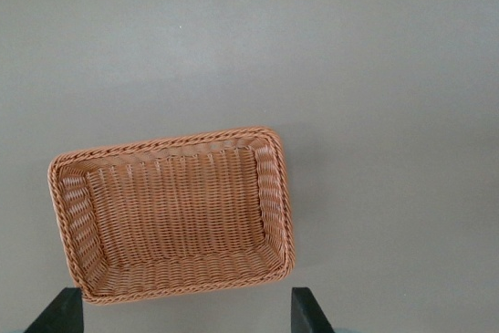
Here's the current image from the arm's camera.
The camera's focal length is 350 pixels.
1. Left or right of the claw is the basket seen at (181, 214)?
left
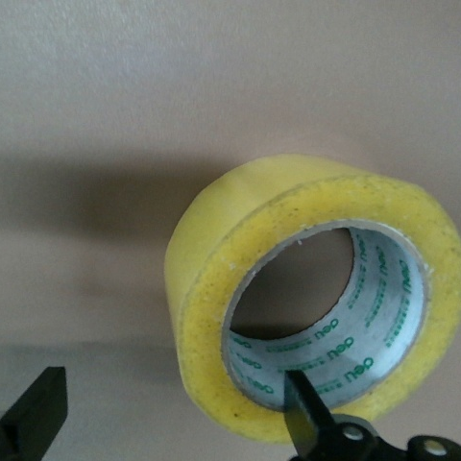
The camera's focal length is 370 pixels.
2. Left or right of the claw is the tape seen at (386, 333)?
right
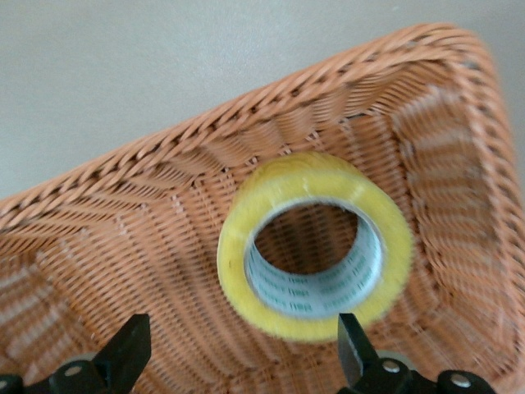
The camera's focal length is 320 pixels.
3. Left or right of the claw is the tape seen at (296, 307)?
right
